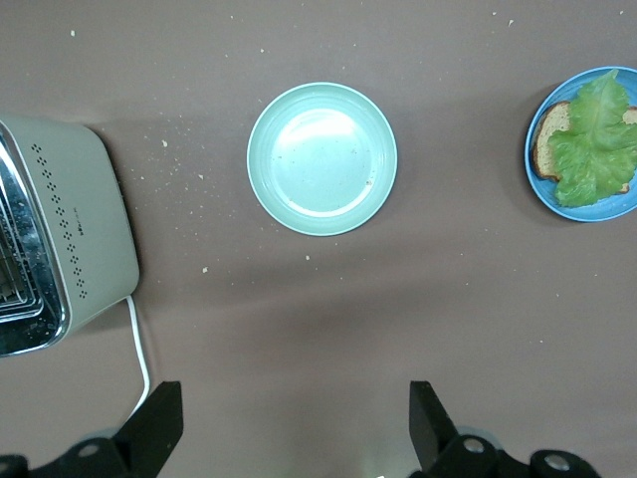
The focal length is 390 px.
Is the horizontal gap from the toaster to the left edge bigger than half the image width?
No.
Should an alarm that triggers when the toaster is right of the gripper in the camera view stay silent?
Yes.
